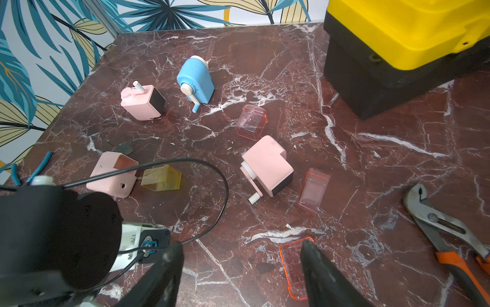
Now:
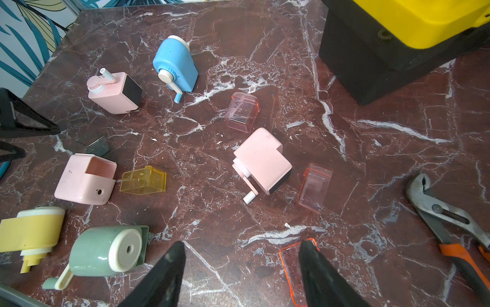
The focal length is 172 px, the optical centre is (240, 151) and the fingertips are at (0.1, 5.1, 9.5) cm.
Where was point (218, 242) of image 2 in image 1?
[224, 238]
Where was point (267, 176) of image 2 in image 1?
[270, 178]
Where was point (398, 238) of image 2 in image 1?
[395, 244]
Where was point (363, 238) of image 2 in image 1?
[360, 242]
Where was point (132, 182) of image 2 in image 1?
[151, 180]
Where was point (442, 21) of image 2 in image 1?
[421, 48]
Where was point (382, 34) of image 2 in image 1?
[372, 57]
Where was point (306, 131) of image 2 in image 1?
[310, 141]
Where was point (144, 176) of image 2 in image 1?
[162, 175]
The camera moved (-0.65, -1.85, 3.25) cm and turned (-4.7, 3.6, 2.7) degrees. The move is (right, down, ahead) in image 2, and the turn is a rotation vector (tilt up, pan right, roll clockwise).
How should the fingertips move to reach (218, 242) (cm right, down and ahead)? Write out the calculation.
Same point in image 1: (224, 238)
Lens distortion: small
With the camera's turn undone = (224, 238) rotated by (4.7, -3.6, -2.7) degrees = (218, 222)
Parallax in y = 222 - 242 = -20 px
Pixels from centre = 222 - 151 = 71 px
Depth = (focal length · move down - pixels from centre · move ahead) / parallax = (172 · (-1.85) - 71 · 3.25) / (-20) = (-318.2 - 230.75) / (-20) = -548.95 / (-20) = 27.4 cm
Right of the camera ≈ -3.5 cm
Down from the camera ≈ 13.6 cm
From the fingertips = (right, down, depth) - fingertips = (-3.5, 13.6, 27.4) - (0.1, 5.1, 9.5) = (-3.6, 8.5, 17.9) cm
Would the fingertips close on that exact spot? no
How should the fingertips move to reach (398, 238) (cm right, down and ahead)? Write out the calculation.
Same point in image 1: (395, 244)
Lens distortion: small
With the camera's turn undone = (395, 244) rotated by (4.7, -3.6, -2.7) degrees = (375, 216)
Parallax in x = 375 - 398 = -23 px
Pixels from centre = 375 - 240 = 135 px
Depth = (focal length · move right - pixels from centre · move ahead) / parallax = (172 · (-0.65) - 135 · 3.25) / (-23) = (-111.8 - 438.75) / (-23) = -550.55 / (-23) = 23.9 cm
Right of the camera ≈ 22.0 cm
Down from the camera ≈ 11.3 cm
From the fingertips = (right, down, depth) - fingertips = (22.0, 11.3, 23.9) - (0.1, 5.1, 9.5) = (21.9, 6.2, 14.4) cm
Would the fingertips close on that exact spot? no
